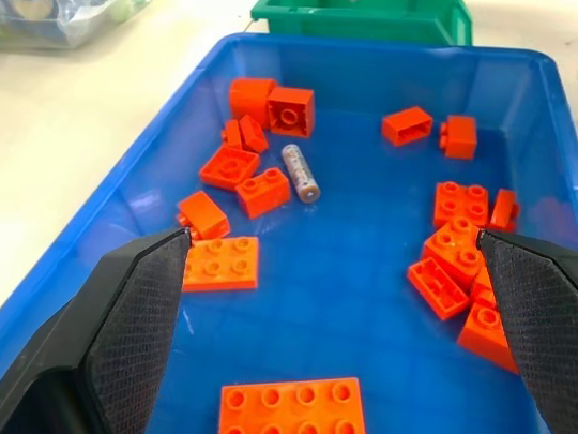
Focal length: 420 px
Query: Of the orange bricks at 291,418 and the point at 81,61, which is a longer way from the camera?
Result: The point at 81,61
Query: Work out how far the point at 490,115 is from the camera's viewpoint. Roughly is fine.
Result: 30 centimeters
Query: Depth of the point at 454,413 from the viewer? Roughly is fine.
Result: 18 centimeters
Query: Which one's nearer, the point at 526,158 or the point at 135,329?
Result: The point at 135,329
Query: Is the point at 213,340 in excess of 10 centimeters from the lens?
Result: Yes
